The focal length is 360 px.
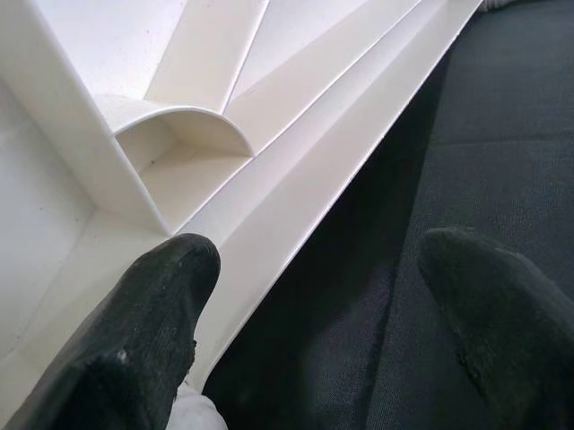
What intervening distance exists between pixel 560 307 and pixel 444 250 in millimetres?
31

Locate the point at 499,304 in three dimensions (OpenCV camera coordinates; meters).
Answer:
(0.041, 0.018, 0.070)

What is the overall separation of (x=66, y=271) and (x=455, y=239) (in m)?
0.11

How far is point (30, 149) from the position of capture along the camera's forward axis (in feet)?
0.32

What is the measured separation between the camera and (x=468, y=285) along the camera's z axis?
0.260 feet

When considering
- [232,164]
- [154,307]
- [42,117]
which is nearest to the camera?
[154,307]

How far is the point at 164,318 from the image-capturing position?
6.9cm

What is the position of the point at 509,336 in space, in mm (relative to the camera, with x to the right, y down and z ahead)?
(41, 23, 67)

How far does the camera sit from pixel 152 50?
0.12 m

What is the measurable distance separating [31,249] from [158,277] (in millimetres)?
62

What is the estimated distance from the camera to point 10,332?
104 mm

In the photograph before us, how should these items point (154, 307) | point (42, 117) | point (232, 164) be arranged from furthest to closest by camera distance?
point (232, 164)
point (42, 117)
point (154, 307)

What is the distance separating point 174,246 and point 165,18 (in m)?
0.09

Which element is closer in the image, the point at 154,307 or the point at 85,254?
the point at 154,307

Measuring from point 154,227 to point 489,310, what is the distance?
0.09 metres

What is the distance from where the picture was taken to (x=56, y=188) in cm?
10.5

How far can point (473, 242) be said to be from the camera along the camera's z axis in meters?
0.08

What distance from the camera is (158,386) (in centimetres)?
6.7

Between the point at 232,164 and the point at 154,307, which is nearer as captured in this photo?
the point at 154,307

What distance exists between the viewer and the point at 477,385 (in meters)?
0.08

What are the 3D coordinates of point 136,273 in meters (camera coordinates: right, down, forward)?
(-0.029, 0.012, 0.069)
